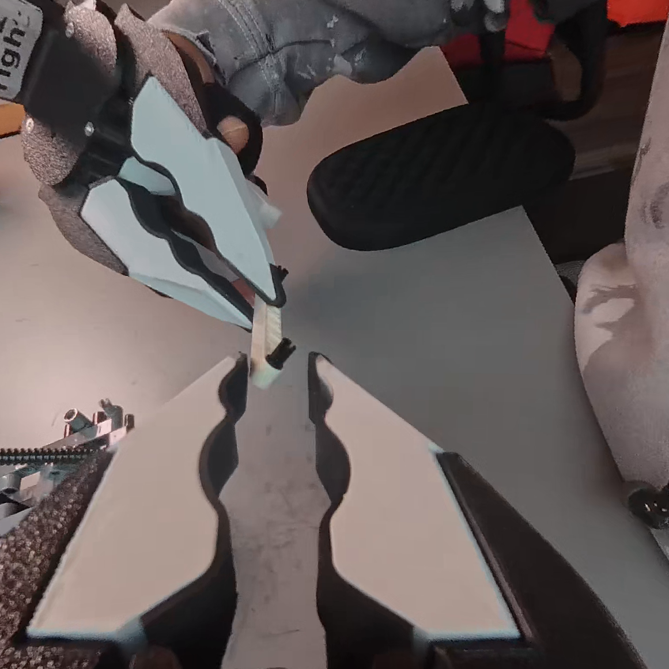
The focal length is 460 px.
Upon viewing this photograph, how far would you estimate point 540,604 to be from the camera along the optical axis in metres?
0.065

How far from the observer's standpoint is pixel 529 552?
74mm

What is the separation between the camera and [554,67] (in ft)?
3.508

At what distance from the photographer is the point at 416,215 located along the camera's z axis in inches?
13.44

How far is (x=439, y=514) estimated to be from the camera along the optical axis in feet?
0.261

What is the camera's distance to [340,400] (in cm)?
11.3

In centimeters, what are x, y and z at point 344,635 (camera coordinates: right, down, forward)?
(0.2, 5.1, 7.0)

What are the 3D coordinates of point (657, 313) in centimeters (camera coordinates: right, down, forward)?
(12.9, -0.5, 20.9)

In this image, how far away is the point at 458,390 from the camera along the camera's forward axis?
25.6 cm

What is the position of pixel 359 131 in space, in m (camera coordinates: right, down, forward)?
(0.018, -0.180, 0.473)

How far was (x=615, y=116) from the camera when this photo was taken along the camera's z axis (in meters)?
1.762

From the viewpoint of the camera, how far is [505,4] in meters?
0.344
